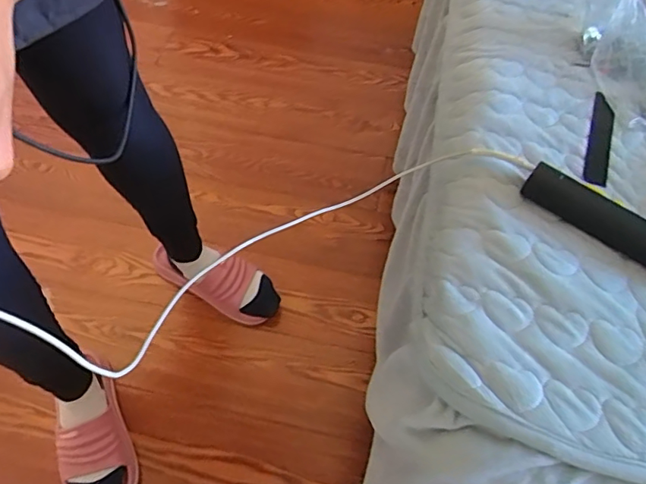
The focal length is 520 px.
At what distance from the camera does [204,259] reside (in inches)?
35.36

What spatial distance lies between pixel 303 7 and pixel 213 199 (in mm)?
792

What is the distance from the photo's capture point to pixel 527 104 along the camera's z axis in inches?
22.37

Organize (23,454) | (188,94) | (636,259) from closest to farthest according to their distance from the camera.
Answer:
1. (636,259)
2. (23,454)
3. (188,94)

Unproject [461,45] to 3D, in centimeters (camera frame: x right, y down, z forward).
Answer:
(17.7, -25.1, 66.2)

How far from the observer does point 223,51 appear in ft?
4.12

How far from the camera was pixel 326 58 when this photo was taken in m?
1.38

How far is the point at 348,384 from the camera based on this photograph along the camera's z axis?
2.837 feet

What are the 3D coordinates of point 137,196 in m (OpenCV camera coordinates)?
(-0.265, -0.065, 0.737)

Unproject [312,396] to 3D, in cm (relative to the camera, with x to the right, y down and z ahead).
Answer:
(-1.8, 25.6, 85.5)

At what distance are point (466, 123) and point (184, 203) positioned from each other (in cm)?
42.7

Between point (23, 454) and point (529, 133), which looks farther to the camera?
point (23, 454)

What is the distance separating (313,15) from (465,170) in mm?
1146

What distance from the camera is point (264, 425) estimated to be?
824 mm

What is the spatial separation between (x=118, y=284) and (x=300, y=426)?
0.41 m

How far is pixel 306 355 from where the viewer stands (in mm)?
887

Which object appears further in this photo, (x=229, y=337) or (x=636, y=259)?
(x=229, y=337)

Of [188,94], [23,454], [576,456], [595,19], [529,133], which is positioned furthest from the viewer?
[188,94]

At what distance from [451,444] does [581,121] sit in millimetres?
381

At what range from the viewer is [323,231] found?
3.300 ft

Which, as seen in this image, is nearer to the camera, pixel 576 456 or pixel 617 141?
pixel 576 456

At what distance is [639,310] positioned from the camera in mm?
432

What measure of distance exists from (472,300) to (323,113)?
846 mm
